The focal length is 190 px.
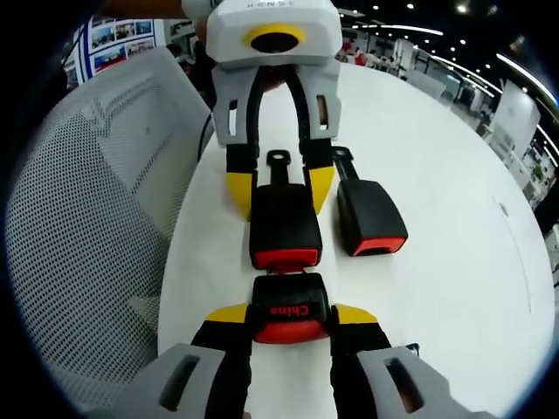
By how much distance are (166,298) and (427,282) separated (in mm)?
252

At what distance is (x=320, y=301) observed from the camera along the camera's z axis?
4.25 inches

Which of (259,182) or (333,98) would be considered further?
(259,182)

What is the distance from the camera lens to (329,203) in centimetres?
19.3

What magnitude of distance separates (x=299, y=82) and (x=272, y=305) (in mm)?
160

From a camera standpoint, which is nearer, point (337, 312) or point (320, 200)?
point (337, 312)

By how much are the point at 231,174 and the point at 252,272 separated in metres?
0.085

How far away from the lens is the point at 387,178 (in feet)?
0.728

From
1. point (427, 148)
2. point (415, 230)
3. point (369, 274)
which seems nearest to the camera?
point (369, 274)

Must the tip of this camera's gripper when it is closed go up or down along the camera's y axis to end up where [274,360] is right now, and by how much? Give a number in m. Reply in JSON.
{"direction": "down", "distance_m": 0.046}

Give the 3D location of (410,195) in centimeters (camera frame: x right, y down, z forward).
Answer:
(16.7, -2.7, 20.5)

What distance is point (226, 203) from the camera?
0.625ft

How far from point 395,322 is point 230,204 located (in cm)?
19.9

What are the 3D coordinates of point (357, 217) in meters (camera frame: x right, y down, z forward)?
(0.062, 0.001, 0.148)

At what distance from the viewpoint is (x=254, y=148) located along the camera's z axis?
5.51 inches

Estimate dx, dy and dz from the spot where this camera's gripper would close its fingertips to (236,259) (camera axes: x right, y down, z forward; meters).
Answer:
(-0.046, -0.024, 0.030)

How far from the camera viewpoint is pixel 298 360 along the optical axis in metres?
0.108

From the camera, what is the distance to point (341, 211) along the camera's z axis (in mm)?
175

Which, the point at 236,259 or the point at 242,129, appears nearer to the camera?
the point at 242,129

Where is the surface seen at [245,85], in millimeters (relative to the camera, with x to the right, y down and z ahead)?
(-29, -98, 111)

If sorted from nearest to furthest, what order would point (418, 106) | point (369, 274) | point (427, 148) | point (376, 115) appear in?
point (369, 274) < point (427, 148) < point (376, 115) < point (418, 106)

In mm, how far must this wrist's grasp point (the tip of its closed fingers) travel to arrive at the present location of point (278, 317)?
25

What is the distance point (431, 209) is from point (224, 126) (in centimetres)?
26.1

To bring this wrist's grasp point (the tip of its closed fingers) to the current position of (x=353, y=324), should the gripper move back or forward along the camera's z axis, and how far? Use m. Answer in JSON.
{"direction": "back", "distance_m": 0.046}

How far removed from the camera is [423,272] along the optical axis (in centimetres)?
14.5

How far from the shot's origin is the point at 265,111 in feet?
1.091

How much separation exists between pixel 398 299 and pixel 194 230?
8.16 inches
